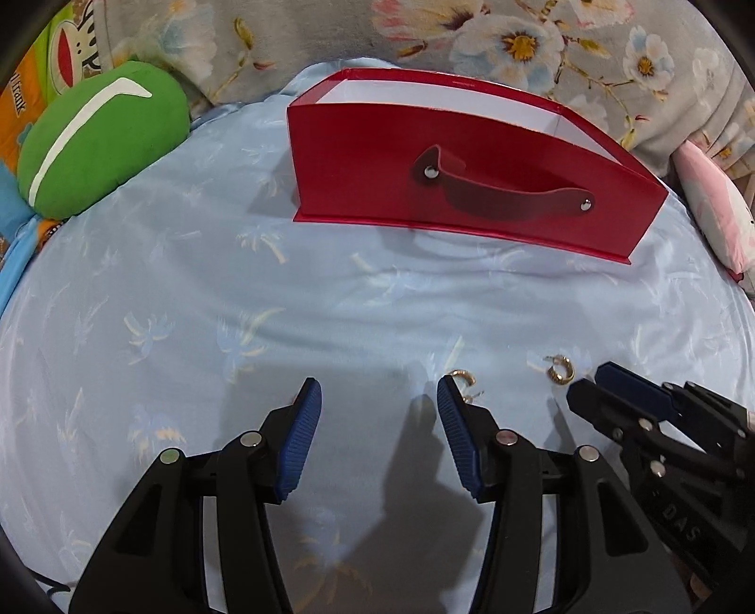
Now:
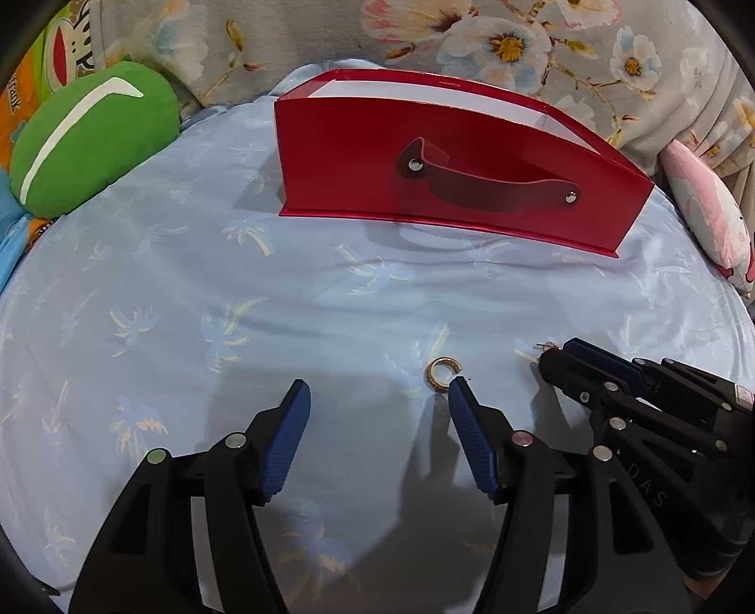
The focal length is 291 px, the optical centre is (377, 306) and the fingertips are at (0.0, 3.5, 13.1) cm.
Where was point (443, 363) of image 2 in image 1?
[458, 376]
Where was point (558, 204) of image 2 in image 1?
[573, 212]
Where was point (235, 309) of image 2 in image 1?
[252, 319]
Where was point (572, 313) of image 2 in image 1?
[584, 324]
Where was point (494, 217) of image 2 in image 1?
[509, 224]
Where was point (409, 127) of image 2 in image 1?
[425, 134]
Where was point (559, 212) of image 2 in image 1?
[574, 220]
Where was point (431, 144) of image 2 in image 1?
[447, 152]
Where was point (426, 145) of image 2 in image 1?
[443, 152]
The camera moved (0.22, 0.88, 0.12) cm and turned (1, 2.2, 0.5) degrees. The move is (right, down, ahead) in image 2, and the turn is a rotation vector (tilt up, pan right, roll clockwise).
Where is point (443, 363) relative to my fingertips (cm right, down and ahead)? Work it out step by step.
In image 1: (458, 376)
Lens distortion: small
Without the rotation = (458, 376) rotated by (-1, -2.2, -0.5) degrees = (447, 380)
Shift in y = 380 - 363 = 17 px
Pixels from centre = 380 - 306 = 74 px
Depth = (focal length × move down - pixels from centre × move ahead) / shift = (291 × 0.88 - 74 × 0.12) / 17 = (256.08 - 8.88) / 17 = 247.2 / 17 = 14.5 cm
Right of the camera = (x - centre x) × depth / focal length = (443 - 377) × 14.5 / 291 = 3.3 cm
Down from the camera = (y - centre y) × depth / focal length = (363 - 306) × 14.5 / 291 = 2.8 cm
From the fingertips = (right, down, depth) - fingertips = (3.3, 2.8, 14.5) - (0.0, 3.5, 13.1) = (3.3, -0.7, 1.4) cm
Would the fingertips close on that exact spot? maybe
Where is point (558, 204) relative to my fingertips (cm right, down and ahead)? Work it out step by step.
In image 1: (573, 212)
Lens distortion: large, but it mostly cancels out here
Without the rotation = (573, 212) rotated by (-1, -2.2, -0.5) degrees = (555, 218)
Shift in y = 218 - 204 = 14 px
Pixels from centre = 218 - 306 = -88 px
Depth = (focal length × move down - pixels from centre × move ahead) / shift = (291 × 0.88 - (-88) × 0.12) / 14 = (256.08 - (-10.56)) / 14 = 266.64 / 14 = 19.0 cm
Right of the camera ≈ 14.5 cm
Down from the camera ≈ -8.2 cm
From the fingertips = (right, down, depth) - fingertips = (14.5, -8.2, 19.0) - (0.0, 3.5, 13.1) = (14.5, -11.7, 5.9) cm
Would the fingertips close on that exact spot? no
